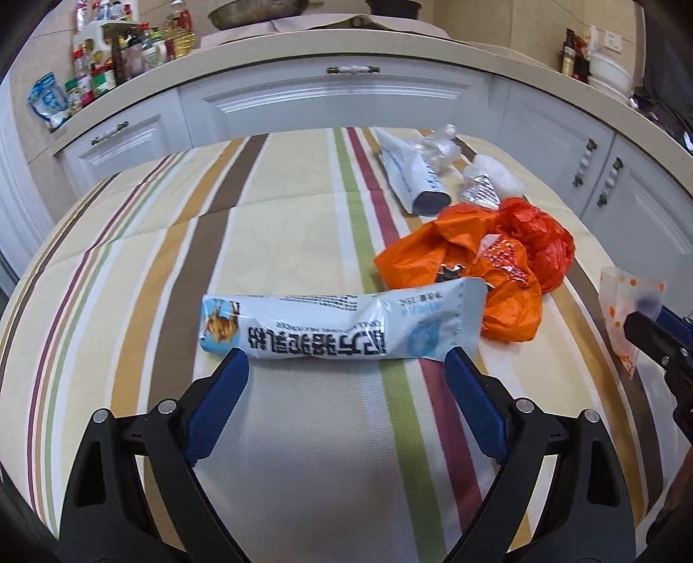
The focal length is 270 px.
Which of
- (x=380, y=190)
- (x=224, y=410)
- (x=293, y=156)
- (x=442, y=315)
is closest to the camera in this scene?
(x=224, y=410)

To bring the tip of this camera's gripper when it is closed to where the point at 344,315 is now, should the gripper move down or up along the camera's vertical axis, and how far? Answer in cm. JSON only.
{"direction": "up", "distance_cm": 2.0}

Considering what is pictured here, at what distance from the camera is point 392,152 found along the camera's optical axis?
0.768ft

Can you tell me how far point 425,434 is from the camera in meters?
0.10

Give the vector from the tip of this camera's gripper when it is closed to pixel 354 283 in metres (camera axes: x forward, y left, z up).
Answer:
(0.024, -0.004, 0.033)

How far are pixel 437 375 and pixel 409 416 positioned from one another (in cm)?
2.5

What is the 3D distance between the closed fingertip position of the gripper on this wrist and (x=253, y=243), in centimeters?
10.2

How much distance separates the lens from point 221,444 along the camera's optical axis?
0.307ft

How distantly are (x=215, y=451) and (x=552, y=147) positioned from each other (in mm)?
748

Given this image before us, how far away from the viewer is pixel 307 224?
0.629ft

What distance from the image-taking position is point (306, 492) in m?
0.08

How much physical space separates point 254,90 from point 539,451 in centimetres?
66.0

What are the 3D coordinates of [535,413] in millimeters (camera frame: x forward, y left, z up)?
(61, -60, -42)

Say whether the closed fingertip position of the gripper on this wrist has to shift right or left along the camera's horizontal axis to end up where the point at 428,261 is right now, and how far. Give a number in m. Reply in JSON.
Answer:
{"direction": "right", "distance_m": 0.039}

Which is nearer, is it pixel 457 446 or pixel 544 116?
pixel 457 446

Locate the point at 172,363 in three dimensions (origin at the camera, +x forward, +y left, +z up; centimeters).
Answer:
(11.9, 9.6, -4.6)

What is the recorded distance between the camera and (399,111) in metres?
0.56

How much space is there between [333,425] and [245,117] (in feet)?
2.03

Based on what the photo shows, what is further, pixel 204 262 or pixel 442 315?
pixel 204 262

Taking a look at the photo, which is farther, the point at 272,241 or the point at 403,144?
the point at 403,144

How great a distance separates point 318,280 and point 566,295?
0.17m

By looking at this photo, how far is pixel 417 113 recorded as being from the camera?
22.60 inches

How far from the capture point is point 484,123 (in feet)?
2.03

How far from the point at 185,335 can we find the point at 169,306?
0.096ft

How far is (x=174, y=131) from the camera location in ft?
1.45

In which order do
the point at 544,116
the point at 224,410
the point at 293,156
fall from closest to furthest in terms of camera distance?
the point at 224,410 < the point at 293,156 < the point at 544,116

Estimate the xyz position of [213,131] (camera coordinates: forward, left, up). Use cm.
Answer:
(48.9, 30.9, 34.2)
